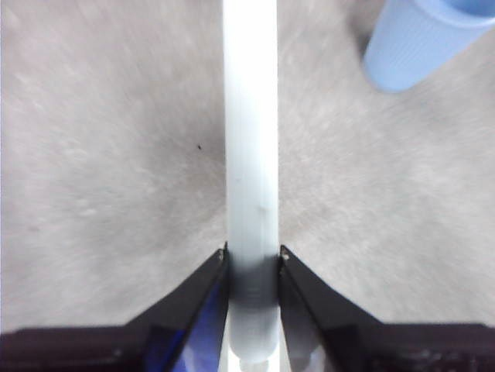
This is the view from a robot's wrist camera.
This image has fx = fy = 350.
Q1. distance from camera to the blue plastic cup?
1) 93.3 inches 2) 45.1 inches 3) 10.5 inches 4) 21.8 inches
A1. 3

